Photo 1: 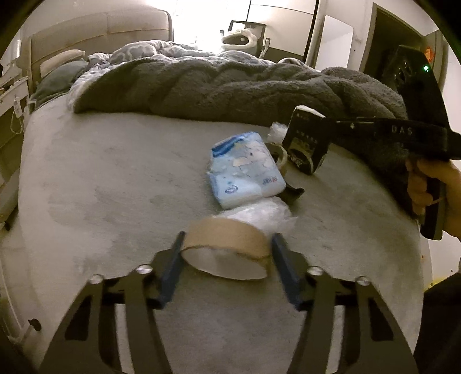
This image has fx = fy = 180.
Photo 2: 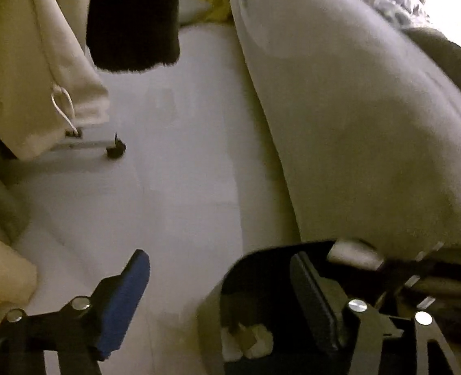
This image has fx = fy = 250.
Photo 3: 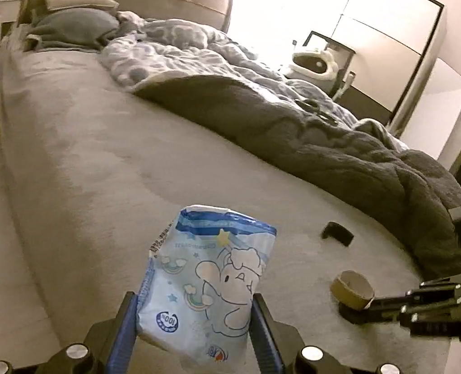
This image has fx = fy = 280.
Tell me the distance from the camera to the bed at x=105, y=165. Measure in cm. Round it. 33 centimeters
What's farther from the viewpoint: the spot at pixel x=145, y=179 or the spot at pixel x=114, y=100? The spot at pixel x=114, y=100
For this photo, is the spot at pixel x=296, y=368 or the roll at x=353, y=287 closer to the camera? The spot at pixel x=296, y=368
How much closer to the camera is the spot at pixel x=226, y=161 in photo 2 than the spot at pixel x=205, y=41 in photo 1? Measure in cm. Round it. 91 centimeters
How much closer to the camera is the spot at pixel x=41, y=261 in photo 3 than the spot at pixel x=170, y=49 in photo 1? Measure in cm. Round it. 64 centimeters
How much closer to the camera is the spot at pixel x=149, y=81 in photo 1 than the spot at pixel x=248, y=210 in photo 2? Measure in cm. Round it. 34 centimeters
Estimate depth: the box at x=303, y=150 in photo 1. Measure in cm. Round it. 18 centimeters
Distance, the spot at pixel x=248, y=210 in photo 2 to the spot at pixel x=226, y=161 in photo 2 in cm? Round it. 14 centimeters
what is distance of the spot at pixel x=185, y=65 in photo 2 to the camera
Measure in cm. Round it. 81 centimeters
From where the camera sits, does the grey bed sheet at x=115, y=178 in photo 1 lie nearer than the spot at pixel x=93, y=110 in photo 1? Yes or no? Yes
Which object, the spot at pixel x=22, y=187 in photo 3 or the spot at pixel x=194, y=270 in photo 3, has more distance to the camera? The spot at pixel x=22, y=187 in photo 3
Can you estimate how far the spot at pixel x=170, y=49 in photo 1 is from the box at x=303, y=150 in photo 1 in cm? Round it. 146 centimeters
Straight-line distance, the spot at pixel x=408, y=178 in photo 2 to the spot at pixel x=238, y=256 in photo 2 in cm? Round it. 37 centimeters
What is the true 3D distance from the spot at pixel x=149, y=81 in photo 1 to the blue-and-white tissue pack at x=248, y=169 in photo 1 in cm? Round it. 24 centimeters
